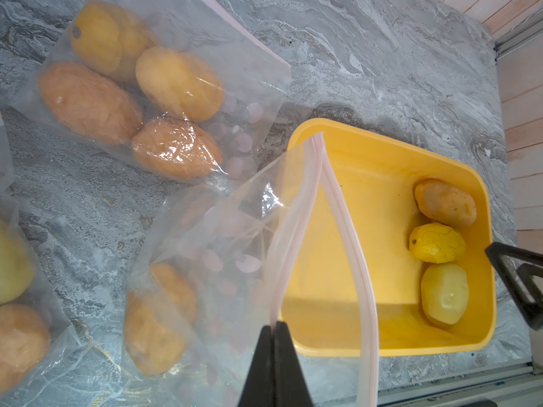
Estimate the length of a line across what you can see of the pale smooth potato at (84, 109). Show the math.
Real size ≈ 5.6 cm
Opposite edges: (74, 131), (102, 76)
Size in the image = √((102 − 74)² + (131 − 76)²) = 62 px
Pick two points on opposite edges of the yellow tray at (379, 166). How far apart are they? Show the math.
Real size ≈ 30.1 cm
Opposite edges: (371, 132), (468, 350)
Size in the image = √((468 − 371)² + (350 − 132)²) = 239 px
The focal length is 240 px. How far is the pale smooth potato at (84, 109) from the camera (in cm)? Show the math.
Depth = focal length × real size ÷ size in the image = 240 × 5.6 ÷ 62 = 21.7 cm
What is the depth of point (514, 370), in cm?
45.7
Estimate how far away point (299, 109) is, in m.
0.359
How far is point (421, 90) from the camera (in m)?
0.461
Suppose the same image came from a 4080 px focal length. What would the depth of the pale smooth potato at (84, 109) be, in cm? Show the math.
Depth = focal length × real size ÷ size in the image = 4080 × 5.6 ÷ 62 = 368.5 cm
